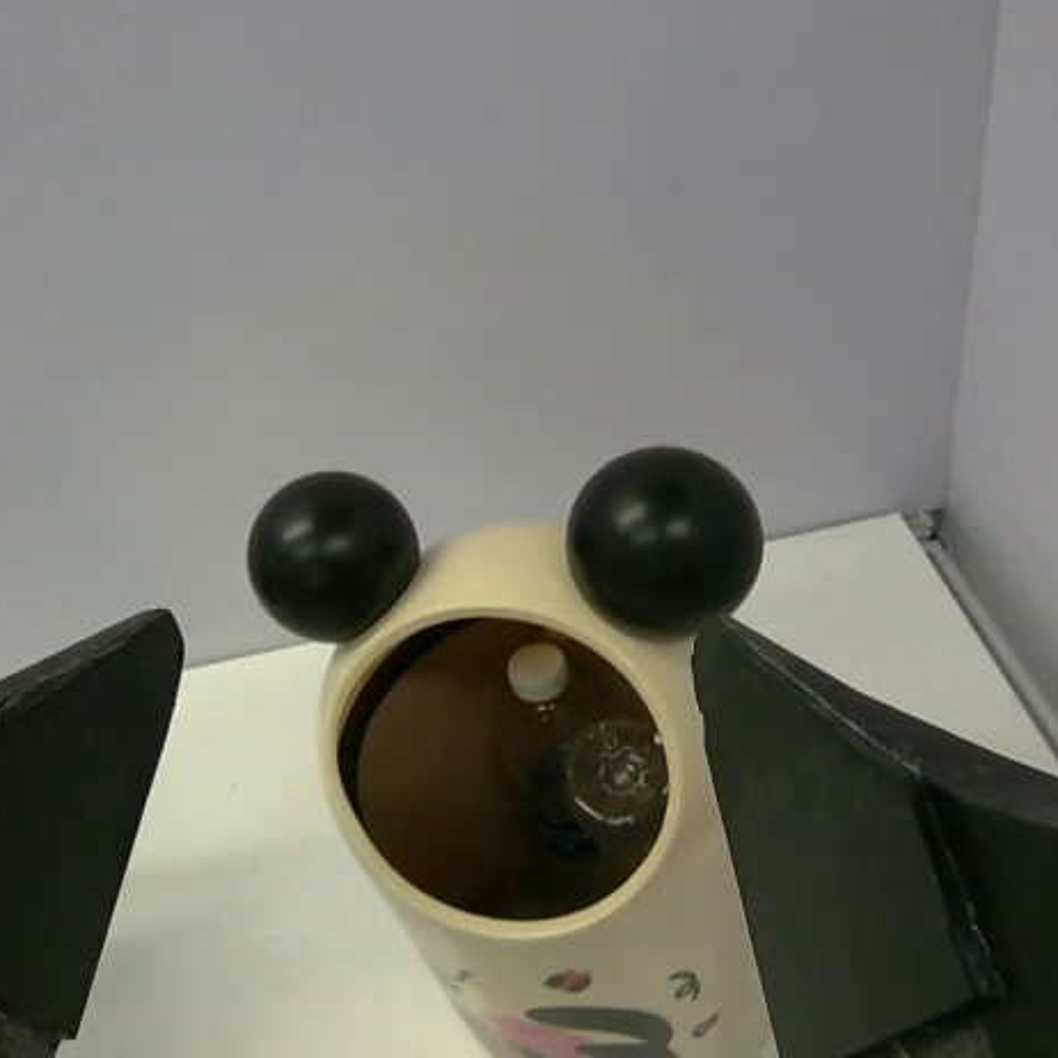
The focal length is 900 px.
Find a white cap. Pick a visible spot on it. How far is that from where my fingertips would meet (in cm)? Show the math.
Where the fingertips would meet: at (431, 635), depth ≈ 14.9 cm
White cap: at (534, 669), depth ≈ 47.0 cm
Forward = object depth - fingertip depth = 47.0 - 14.9 = 32.1 cm
Right of the fingertips ≈ 4.1 cm
Down from the fingertips ≈ 5.9 cm
Total distance = √(forward² + right² + down²) = √(32.1² + 4.1² + 5.9²) = 32.9 cm
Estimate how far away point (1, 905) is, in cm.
9.5
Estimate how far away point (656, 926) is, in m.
0.35
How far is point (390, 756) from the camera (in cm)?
43.3
